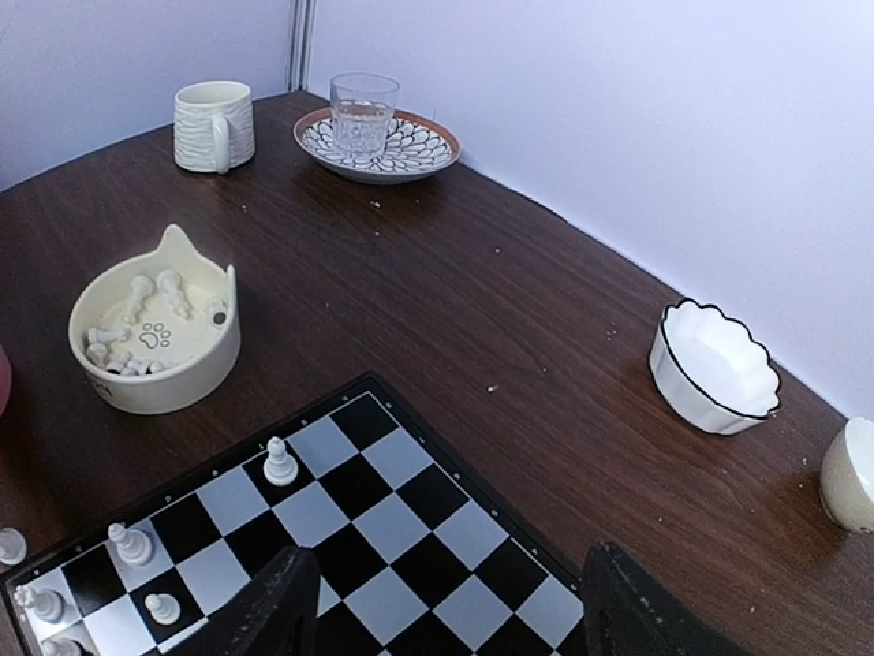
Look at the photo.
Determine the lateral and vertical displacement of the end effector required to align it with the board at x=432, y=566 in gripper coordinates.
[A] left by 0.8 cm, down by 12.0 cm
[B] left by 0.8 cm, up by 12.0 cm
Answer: A
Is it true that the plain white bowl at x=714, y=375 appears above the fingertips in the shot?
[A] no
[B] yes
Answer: B
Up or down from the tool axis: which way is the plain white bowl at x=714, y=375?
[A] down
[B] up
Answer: A
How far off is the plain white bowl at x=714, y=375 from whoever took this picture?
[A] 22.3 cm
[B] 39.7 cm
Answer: B
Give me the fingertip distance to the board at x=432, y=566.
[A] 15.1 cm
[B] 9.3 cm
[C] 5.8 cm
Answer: A
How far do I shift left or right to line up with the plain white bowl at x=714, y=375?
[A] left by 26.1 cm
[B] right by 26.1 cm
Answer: B
